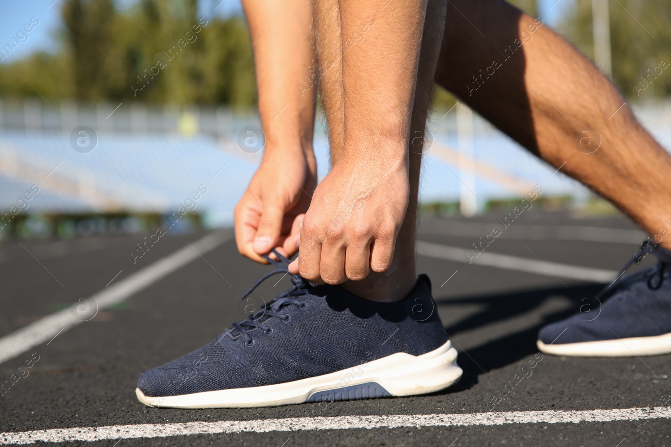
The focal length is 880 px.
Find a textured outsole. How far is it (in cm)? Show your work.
Position in the image: (334, 383)
Opposite edges: (144, 402), (460, 370)
Span in pixels = √((460 - 144)² + (402 - 370)²) = 318 px
True span ≈ 29.3 cm
Depth = focal length · true span / span in pixels = 880 · 29.3 / 318 = 81.1 cm
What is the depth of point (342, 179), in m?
0.709
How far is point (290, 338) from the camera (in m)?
0.813
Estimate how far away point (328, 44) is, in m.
0.799
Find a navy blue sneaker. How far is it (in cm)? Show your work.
Position in the image: (313, 351)
Opposite edges: (138, 381), (444, 332)
Span in pixels = √((444 - 138)² + (381 - 332)²) = 310 px
True span ≈ 28.5 cm
Depth = focal length · true span / span in pixels = 880 · 28.5 / 310 = 80.9 cm
